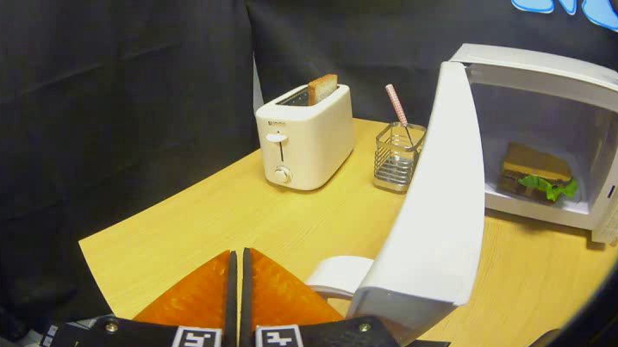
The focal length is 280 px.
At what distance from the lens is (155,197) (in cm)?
81.3

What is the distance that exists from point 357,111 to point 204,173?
558mm

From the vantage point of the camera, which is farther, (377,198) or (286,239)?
(377,198)

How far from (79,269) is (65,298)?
7.84 inches

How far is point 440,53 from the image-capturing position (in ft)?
1.93

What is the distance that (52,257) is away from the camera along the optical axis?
1.932ft

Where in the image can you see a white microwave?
(597, 105)

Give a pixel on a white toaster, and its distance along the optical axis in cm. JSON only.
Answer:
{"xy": [305, 141], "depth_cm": 46.6}

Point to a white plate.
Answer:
(340, 275)

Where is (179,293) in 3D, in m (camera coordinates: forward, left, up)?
(0.096, 0.048, -0.057)

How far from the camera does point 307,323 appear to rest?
0.285ft

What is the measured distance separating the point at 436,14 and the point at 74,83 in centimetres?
94.7

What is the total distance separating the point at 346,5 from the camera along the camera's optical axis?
650 mm

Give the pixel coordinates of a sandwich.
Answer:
[535,173]

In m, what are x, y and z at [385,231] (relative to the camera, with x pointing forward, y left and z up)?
(0.413, -0.119, -0.101)

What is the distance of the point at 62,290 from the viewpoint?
0.64 meters

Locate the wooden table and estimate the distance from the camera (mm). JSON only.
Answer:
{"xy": [217, 226], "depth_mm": 449}

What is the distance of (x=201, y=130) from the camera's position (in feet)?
2.80

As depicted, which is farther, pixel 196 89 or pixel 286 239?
pixel 196 89

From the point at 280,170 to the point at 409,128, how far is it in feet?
0.87

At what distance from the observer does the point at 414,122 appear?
0.75 m

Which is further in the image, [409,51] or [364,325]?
[409,51]

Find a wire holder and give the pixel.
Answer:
[397, 157]
